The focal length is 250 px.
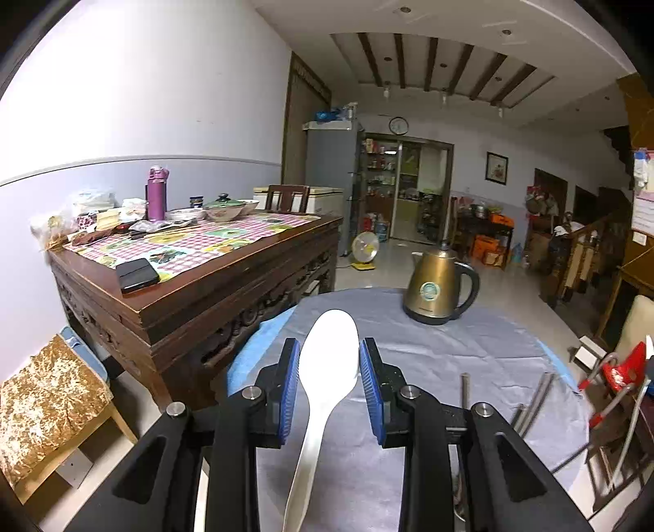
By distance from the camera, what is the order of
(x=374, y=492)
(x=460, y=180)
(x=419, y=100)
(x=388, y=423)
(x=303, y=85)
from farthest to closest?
(x=460, y=180), (x=419, y=100), (x=303, y=85), (x=374, y=492), (x=388, y=423)

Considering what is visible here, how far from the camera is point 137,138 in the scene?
855 mm

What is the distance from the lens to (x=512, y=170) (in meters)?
3.411

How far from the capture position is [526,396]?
36.4 centimetres

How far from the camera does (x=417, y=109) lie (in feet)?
11.772

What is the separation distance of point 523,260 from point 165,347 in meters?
5.297

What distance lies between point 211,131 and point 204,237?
1313 millimetres

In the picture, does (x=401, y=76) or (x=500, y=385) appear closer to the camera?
(x=500, y=385)

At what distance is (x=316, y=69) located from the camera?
2.490 metres

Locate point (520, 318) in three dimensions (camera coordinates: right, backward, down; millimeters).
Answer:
(1890, -1896, 356)

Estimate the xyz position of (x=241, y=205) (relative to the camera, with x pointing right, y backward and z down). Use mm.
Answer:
(-298, -818, -266)

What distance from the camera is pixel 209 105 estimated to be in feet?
4.115

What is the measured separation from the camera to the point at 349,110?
100.10 inches

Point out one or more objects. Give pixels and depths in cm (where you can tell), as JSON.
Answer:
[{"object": "gold electric kettle", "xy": [440, 287], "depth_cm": 61.9}, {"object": "carved wooden table", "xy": [211, 278], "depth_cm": 36.5}, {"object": "grey-clothed round table", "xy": [450, 356], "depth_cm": 51.3}, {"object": "white plastic spoon", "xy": [315, 430], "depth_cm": 10.4}, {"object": "red stool", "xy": [626, 368]}]

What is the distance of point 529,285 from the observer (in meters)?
2.820

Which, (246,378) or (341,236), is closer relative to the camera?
(246,378)

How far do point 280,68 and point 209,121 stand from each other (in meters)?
1.250

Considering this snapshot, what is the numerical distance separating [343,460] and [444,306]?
1.596ft
